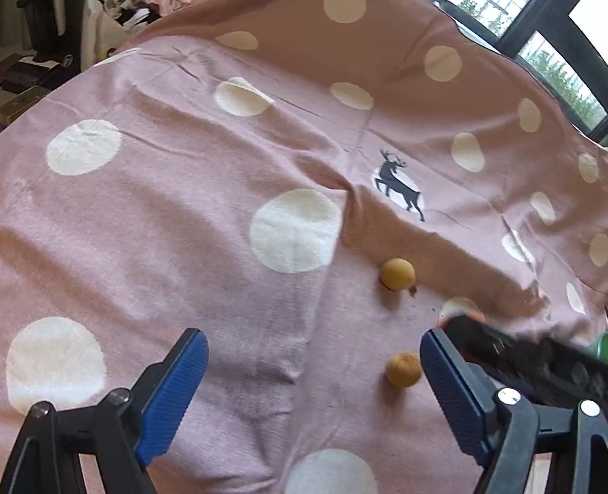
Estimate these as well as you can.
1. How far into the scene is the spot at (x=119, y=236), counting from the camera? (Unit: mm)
181 millimetres.
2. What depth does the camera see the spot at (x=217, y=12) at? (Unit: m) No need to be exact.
0.38 metres.
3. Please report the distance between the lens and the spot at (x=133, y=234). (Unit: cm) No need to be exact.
19 centimetres.
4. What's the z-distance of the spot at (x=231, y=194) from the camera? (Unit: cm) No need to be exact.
23 centimetres.
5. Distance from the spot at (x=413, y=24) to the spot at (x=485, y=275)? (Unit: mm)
416 millimetres.
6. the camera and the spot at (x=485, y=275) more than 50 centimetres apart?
No.
